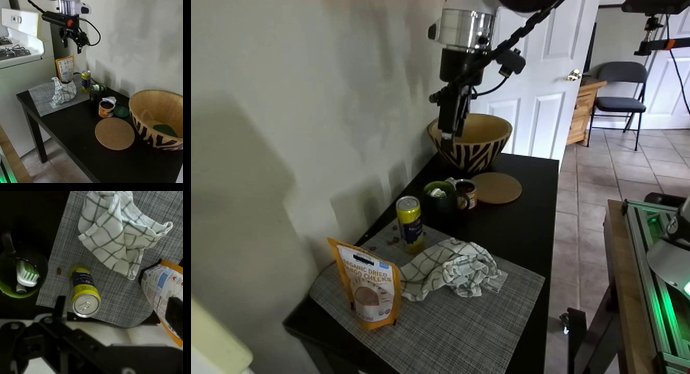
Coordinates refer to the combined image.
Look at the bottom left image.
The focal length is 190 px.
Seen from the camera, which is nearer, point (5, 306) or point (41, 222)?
point (41, 222)

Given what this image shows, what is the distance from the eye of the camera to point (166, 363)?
86 millimetres

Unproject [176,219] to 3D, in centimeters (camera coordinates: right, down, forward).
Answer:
(19.6, -14.7, 44.6)

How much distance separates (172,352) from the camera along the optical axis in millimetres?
94

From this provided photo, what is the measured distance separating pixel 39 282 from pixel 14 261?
6.2cm

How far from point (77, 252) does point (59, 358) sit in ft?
1.191

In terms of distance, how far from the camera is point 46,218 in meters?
0.400

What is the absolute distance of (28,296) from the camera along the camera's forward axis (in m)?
0.364

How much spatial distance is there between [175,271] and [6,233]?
34.1cm

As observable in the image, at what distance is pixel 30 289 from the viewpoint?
38.0cm

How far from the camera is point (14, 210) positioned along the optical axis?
382mm

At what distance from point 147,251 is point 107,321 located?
230 mm

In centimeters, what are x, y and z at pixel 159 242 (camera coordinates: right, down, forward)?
(16.5, -9.7, 46.7)

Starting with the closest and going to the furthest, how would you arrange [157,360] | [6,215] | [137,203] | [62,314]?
[157,360]
[62,314]
[6,215]
[137,203]

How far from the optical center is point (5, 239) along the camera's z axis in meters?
0.330

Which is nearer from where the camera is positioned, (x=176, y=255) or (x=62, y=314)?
(x=62, y=314)

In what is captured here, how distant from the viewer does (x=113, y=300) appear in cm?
52.5
